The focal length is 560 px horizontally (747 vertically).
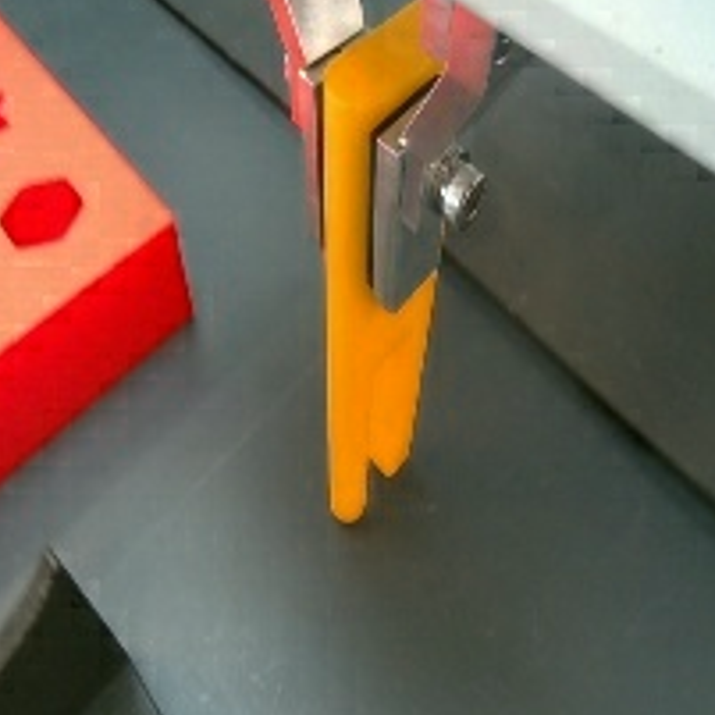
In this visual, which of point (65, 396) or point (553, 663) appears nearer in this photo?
point (553, 663)

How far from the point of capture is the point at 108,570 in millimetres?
222

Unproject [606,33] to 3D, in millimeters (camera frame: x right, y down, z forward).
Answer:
(30, -29, 66)

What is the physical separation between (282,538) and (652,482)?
0.548ft

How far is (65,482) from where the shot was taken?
23.8 centimetres

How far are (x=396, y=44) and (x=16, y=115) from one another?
236 mm

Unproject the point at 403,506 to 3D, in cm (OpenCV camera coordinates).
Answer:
(2.0, 4.8, 24.1)

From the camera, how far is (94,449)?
24.6 centimetres

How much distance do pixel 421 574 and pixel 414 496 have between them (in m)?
0.026

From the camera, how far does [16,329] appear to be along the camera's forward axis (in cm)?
21.1

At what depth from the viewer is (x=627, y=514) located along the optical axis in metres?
0.245

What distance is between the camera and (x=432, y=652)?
214 millimetres

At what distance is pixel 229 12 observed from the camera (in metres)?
0.380

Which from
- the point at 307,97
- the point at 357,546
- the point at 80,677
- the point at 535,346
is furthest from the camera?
the point at 535,346

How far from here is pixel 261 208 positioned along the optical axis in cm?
32.2

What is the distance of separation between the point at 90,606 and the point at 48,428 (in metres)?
0.097

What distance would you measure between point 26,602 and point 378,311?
114 mm

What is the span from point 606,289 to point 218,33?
28.8 centimetres

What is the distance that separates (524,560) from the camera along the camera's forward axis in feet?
0.765

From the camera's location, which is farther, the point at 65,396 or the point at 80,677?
the point at 65,396

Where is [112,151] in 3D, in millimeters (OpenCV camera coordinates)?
(-118, -74, 262)

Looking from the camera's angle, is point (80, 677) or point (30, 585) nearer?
point (30, 585)

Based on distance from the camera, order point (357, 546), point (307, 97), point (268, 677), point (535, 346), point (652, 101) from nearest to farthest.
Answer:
point (652, 101) < point (307, 97) < point (268, 677) < point (357, 546) < point (535, 346)
